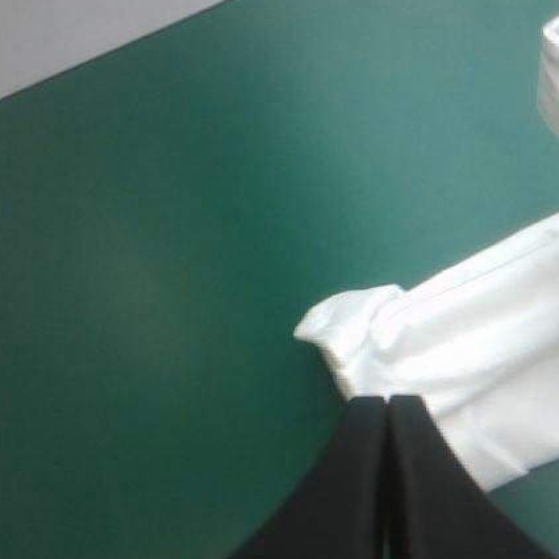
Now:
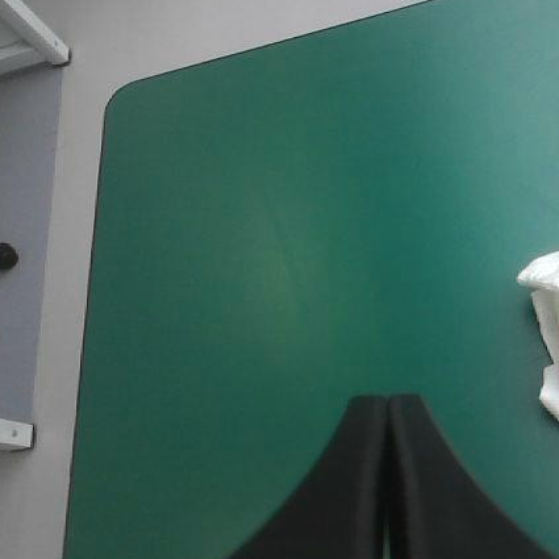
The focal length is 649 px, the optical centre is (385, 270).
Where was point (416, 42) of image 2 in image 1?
[155, 83]
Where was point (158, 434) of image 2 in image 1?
out of view
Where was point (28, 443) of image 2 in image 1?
out of view
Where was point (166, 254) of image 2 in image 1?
out of view
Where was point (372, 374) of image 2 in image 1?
[165, 466]
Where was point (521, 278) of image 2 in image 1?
[297, 334]
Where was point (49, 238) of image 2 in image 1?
out of view
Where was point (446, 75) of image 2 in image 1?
[193, 115]
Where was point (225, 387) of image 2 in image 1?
[3, 519]
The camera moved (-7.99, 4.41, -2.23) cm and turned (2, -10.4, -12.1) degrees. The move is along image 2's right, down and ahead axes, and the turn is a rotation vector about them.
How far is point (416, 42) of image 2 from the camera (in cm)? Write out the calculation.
Same point in image 1: (155, 83)
Lens distortion: small
With the camera's turn undone = (155, 83) rotated by (-2, 10.4, 12.1) degrees = (321, 84)
Parallax in x = 321 - 416 = -95 px
Pixels from centre = 321 - 385 = -64 px
Depth = (focal length * move right - pixels from centre * move ahead) / parallax = (649 * (-7.99) - (-64) * (-2.23)) / (-95) = (-5185.51 - 142.72) / (-95) = -5328.23 / (-95) = 56.1 cm
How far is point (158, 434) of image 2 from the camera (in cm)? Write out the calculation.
Same point in image 1: out of view, so can't triangulate
Depth by eye ≈ 48.9 cm
